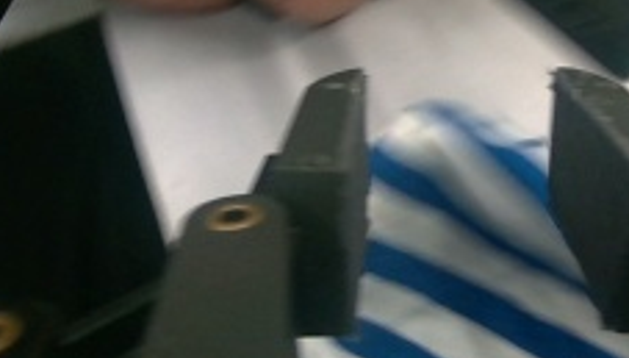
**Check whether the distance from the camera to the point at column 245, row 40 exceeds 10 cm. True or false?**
True.

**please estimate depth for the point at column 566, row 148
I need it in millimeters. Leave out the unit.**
94

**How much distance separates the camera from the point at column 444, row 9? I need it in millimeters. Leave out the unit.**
214

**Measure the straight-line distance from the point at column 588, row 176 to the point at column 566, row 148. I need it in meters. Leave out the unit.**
0.010

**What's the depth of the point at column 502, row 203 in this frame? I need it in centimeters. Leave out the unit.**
16.0

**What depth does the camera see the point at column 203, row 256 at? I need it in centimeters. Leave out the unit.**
7.0

